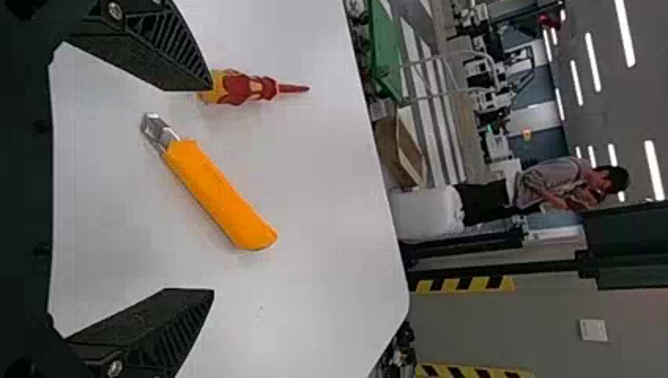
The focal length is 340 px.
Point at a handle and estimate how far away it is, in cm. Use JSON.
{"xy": [249, 232], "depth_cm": 30.0}
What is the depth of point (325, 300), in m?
0.42
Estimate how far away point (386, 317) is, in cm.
56.6
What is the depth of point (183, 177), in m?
0.27
